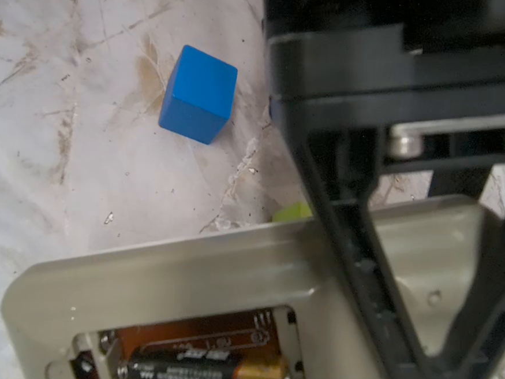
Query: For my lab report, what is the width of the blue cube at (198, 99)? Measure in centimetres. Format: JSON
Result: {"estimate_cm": 3.2}
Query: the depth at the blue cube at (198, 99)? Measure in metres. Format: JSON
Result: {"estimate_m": 0.186}
